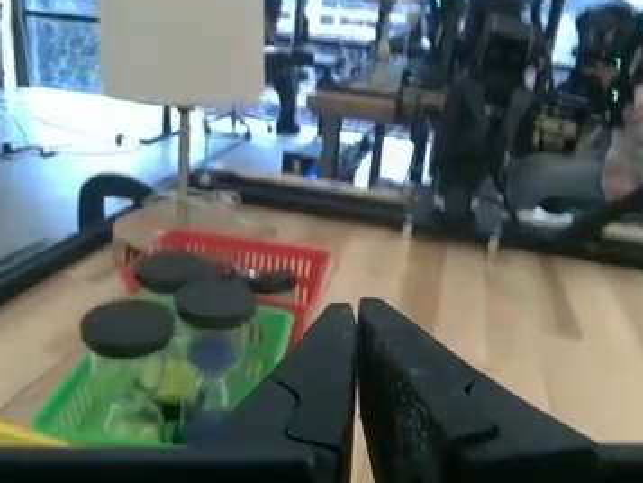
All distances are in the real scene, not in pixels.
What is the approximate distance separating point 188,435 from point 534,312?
14.94 inches

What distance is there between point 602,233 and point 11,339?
697mm

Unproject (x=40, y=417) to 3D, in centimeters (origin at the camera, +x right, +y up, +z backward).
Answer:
(-13.7, -8.5, -28.1)

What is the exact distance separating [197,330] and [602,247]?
0.587m

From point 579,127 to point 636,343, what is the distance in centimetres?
21.1

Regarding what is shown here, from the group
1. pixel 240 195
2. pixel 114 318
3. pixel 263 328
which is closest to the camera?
pixel 114 318

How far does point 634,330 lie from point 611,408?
0.153 m

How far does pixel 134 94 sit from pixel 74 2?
183.50 inches

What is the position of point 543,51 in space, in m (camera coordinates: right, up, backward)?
(0.218, 0.187, -0.572)

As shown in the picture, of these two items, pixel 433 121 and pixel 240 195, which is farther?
pixel 240 195

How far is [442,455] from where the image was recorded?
0.203 ft

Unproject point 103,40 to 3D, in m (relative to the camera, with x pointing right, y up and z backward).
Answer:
(-0.195, 0.180, -0.509)

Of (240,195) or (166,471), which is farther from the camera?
(240,195)

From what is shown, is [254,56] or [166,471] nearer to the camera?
[166,471]

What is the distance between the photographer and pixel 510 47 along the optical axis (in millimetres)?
561

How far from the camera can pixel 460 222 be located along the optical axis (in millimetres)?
752

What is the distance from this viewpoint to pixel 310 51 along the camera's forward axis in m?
4.372

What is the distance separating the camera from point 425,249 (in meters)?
0.715

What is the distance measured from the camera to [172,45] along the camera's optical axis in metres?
0.493

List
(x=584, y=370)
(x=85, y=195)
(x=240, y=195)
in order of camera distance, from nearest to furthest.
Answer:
1. (x=584, y=370)
2. (x=85, y=195)
3. (x=240, y=195)

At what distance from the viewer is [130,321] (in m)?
0.290

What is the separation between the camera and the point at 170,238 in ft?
1.735

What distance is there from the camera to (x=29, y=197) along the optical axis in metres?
3.244
